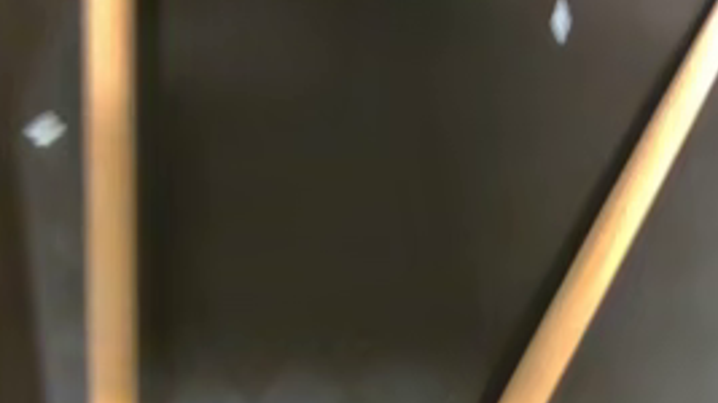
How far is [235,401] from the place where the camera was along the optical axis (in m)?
0.16

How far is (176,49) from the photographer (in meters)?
0.17

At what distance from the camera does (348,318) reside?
0.528ft

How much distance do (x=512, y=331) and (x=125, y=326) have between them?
6.9 cm

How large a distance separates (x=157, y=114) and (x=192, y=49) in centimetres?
1.4

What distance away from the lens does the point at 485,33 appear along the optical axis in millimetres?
168

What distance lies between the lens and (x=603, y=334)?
0.16m

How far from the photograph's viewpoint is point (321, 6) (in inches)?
6.71

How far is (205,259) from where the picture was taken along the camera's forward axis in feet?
0.54

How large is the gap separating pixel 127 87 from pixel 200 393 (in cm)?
5.6

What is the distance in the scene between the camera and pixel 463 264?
161mm

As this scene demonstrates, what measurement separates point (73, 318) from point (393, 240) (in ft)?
0.20

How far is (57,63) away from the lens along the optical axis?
0.17 meters

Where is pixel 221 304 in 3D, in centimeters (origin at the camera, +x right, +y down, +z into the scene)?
(-2.5, 1.9, 16.3)

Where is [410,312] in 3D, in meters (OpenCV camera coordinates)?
(0.010, 0.021, 0.160)

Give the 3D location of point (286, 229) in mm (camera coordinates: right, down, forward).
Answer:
(-13, 6, 164)

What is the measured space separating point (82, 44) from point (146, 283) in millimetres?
47
